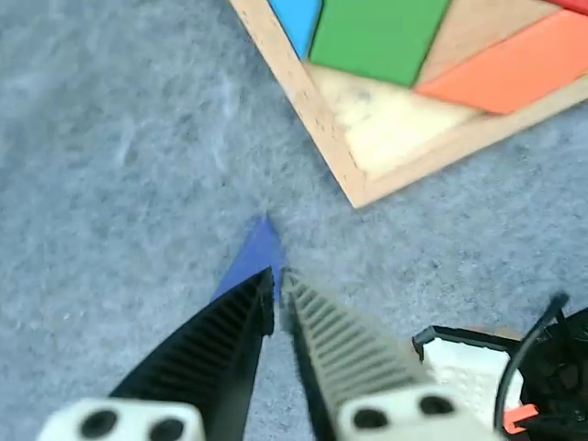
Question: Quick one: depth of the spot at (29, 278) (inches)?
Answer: 7.3in, roughly.

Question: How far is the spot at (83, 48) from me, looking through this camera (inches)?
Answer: Somewhere near 5.1in.

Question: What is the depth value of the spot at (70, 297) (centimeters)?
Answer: The spot at (70, 297) sits about 19.3cm away.

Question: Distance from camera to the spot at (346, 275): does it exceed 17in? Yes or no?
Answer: No.

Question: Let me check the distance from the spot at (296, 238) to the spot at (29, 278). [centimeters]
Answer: Approximately 12.0cm.

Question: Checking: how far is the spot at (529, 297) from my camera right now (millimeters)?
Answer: 217mm from the camera.

